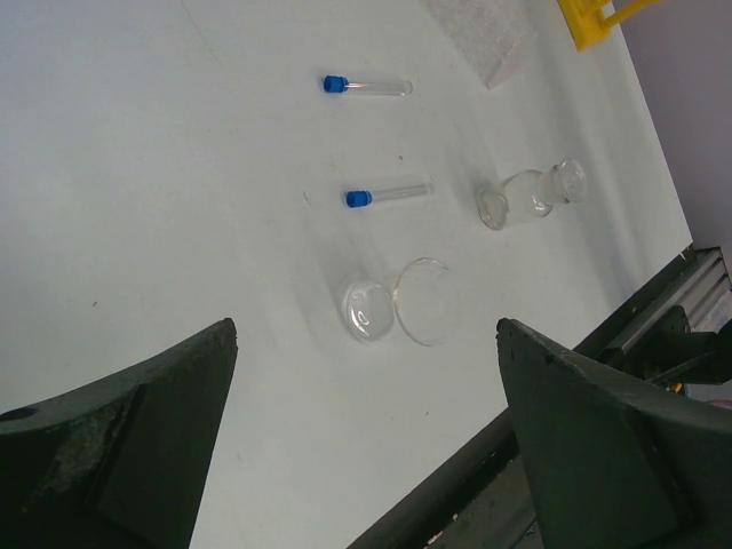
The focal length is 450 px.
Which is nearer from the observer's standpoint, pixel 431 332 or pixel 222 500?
pixel 222 500

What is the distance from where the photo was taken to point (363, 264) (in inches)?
13.82

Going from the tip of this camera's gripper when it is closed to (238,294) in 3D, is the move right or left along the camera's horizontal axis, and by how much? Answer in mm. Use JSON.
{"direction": "left", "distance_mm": 84}

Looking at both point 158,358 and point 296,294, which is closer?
point 158,358

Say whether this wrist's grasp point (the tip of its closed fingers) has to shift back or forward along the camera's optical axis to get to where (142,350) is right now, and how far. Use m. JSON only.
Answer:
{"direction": "forward", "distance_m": 0.107}

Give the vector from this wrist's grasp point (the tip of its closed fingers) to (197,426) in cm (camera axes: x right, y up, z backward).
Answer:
(-4.3, -2.1, 3.3)

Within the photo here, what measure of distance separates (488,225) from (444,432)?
0.199 metres

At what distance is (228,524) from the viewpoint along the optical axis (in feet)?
0.881

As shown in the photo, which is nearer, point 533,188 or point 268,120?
point 268,120

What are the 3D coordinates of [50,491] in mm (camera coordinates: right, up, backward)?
(-46, -31, -64)

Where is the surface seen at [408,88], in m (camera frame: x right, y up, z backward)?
(0.036, 0.173, -0.408)

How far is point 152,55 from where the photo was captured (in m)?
0.285

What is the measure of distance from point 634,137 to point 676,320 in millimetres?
269

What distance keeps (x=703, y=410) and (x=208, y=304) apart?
261 mm

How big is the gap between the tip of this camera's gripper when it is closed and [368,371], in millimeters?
198

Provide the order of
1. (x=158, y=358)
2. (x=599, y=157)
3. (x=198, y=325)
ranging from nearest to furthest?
1. (x=158, y=358)
2. (x=198, y=325)
3. (x=599, y=157)

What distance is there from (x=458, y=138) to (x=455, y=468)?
30.3 centimetres

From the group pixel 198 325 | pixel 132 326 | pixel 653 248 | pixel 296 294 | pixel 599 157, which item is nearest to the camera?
pixel 132 326

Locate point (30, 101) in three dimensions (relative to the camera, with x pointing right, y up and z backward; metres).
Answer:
(-0.187, 0.097, -0.244)

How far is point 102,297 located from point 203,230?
0.071 m

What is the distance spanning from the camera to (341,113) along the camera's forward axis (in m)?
0.361

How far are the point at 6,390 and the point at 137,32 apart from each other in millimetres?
224

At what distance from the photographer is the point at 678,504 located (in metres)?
0.063

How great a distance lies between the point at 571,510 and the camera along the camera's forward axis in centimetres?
9.5

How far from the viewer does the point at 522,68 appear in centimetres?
51.4

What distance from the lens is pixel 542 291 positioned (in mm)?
473

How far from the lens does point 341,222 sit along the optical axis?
0.346m
